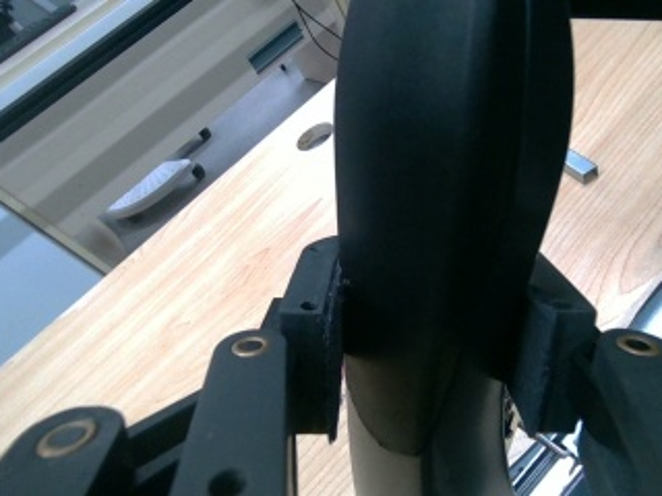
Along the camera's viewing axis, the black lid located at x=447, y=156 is 2.4 inches out.
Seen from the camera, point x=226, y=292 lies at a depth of 16.8 inches.
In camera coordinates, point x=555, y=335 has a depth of 2.7 inches.
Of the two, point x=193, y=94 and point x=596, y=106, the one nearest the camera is point x=596, y=106.
